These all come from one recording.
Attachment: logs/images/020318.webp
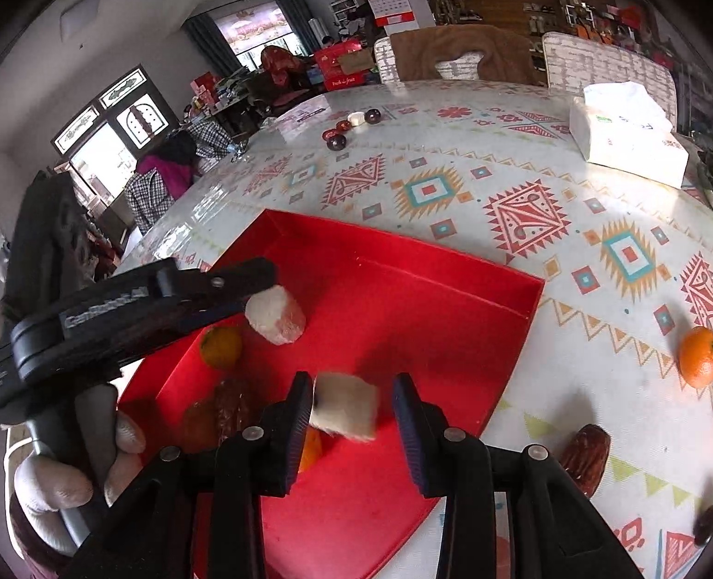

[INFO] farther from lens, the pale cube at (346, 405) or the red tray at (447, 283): The red tray
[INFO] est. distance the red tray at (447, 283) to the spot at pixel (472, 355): 4.8 cm
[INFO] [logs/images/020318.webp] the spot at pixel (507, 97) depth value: 34.8 cm
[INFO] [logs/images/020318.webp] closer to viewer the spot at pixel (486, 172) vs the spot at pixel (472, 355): The spot at pixel (472, 355)
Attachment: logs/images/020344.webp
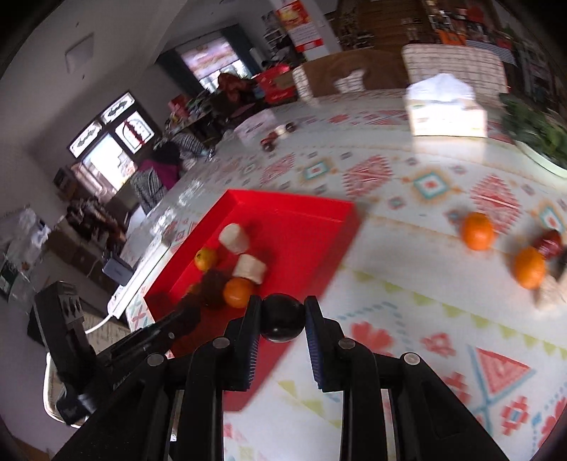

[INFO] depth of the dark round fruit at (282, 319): 10.5 cm
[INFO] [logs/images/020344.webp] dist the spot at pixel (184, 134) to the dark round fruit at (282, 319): 130.1 cm
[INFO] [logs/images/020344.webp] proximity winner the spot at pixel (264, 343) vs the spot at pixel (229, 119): The spot at pixel (264, 343)
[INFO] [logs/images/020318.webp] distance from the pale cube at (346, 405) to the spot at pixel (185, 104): 557.4 cm
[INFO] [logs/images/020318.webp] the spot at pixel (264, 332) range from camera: 17.3 cm
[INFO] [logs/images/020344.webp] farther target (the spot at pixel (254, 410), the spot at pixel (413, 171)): The spot at pixel (413, 171)
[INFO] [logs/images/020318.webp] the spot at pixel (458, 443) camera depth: 6.9 cm
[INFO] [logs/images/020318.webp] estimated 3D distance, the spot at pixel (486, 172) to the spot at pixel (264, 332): 24.0 cm
